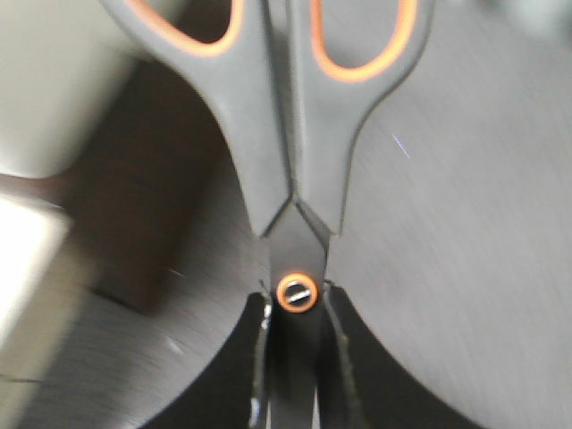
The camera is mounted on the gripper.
> Point column 535, row 78 to point column 492, row 111, how far? Report lengths in centimetres. Format: JSON
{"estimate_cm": 8.6}
> Point column 389, row 394 to point column 2, row 282, how far? Report lengths in centimetres. Format: JSON
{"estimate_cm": 24.6}
> Point column 482, row 206 to point column 137, row 348, how far? Report lengths in centimetres. Format: JSON
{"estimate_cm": 35.2}
